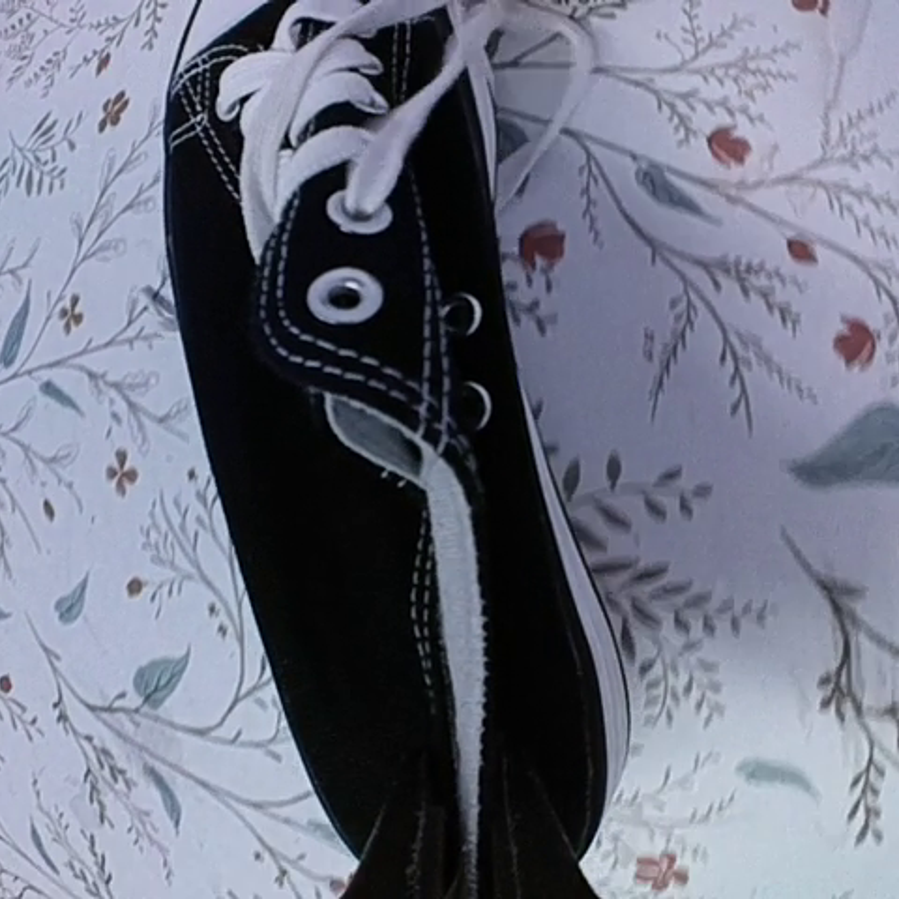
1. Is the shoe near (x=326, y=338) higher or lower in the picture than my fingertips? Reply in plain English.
The shoe near (x=326, y=338) is higher in the picture.
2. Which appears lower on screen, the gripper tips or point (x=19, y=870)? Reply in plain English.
In the photo, point (x=19, y=870) appears lower than the gripper tips.
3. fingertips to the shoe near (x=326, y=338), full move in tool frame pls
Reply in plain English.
Using the gripper's own axes, the move from the fingertips to the shoe near (x=326, y=338) is 2.0 centimeters to the left, 6.4 centimeters up and 2.3 centimeters forward.
